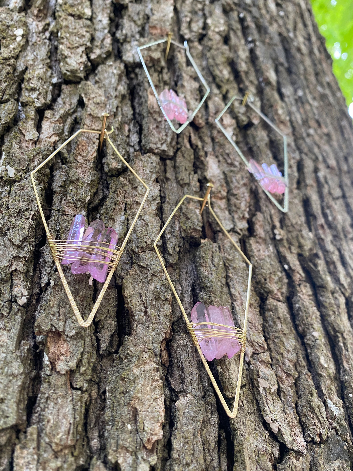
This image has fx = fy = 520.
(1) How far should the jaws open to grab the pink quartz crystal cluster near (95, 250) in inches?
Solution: 0.5 inches.
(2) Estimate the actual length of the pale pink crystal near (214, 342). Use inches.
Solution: 0.7 inches.
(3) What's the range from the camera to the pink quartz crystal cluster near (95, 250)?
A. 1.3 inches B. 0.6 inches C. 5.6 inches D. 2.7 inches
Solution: C
